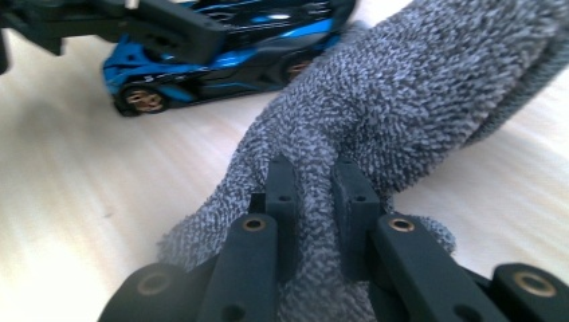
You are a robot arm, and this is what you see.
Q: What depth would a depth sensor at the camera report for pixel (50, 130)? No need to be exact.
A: about 18 centimetres
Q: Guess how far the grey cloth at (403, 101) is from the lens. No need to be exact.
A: about 9 centimetres
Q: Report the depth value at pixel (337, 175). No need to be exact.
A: about 9 centimetres
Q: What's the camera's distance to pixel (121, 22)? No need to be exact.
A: about 11 centimetres
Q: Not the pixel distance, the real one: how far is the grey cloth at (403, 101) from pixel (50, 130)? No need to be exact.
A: about 20 centimetres
